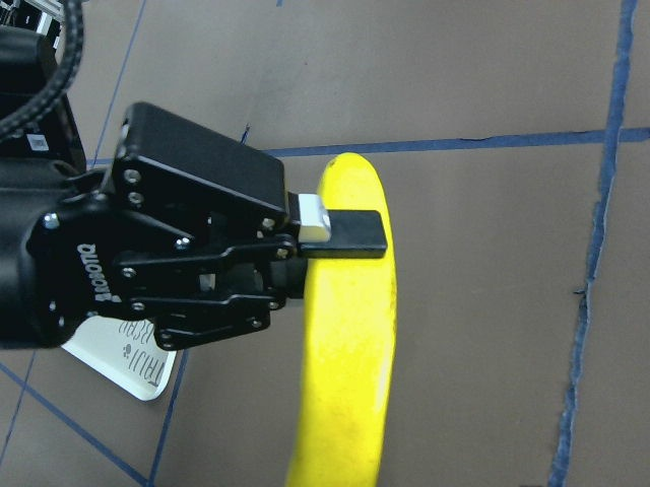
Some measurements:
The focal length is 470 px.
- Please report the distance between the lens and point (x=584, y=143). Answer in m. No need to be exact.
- 0.33 metres
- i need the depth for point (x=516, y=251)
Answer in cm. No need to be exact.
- 34 centimetres
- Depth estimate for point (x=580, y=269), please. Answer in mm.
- 316 millimetres
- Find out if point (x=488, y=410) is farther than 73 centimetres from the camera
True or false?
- false
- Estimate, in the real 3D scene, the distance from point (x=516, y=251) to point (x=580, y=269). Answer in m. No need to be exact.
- 0.04 metres
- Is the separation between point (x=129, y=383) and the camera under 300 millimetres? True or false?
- false
